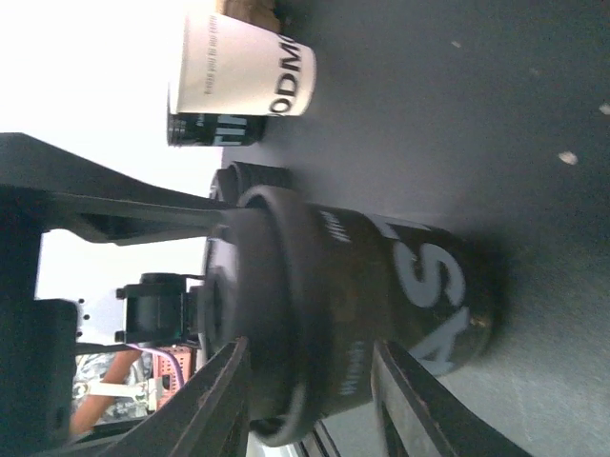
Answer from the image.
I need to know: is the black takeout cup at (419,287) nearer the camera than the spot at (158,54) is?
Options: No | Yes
Yes
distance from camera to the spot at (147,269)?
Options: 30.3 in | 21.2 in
30.3 in
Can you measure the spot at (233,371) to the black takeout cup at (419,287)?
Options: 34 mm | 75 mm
75 mm
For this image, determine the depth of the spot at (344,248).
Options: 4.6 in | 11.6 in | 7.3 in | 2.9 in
4.6 in
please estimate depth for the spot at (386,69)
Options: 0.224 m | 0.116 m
0.224 m
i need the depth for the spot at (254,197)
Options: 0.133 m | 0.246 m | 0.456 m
0.133 m
